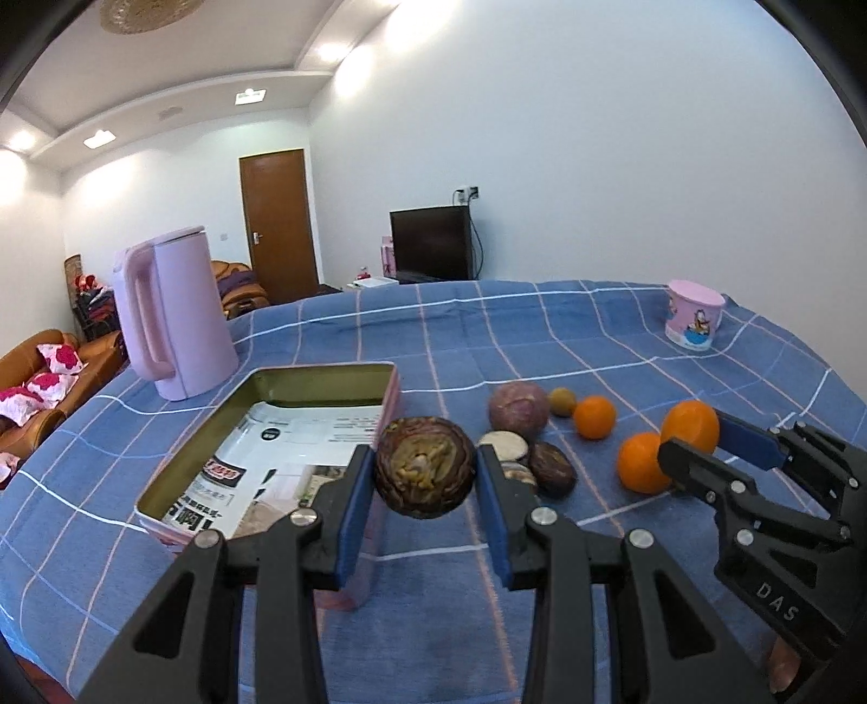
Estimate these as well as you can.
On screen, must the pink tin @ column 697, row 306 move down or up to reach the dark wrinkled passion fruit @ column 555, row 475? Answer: down
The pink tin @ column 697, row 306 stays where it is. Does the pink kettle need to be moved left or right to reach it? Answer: right
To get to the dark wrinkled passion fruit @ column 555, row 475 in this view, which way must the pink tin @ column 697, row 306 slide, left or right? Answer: left
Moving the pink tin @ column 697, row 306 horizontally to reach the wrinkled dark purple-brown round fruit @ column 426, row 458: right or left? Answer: left
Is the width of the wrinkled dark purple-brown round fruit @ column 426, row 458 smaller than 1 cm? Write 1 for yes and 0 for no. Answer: 0
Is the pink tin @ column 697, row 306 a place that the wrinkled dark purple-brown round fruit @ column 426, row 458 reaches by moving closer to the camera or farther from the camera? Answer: farther
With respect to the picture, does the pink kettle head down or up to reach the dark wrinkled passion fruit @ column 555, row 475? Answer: down
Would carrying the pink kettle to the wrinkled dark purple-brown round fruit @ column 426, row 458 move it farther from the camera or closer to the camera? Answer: closer
